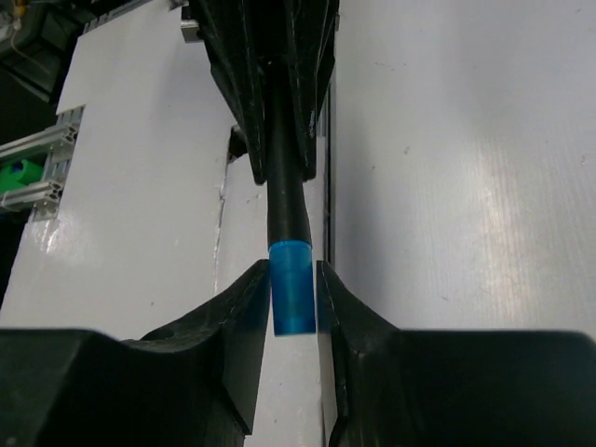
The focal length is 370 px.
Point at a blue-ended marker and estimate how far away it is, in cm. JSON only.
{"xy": [289, 228], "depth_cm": 13.3}
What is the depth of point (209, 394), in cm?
6.5
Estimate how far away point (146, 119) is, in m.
0.622
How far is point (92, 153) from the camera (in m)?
0.659
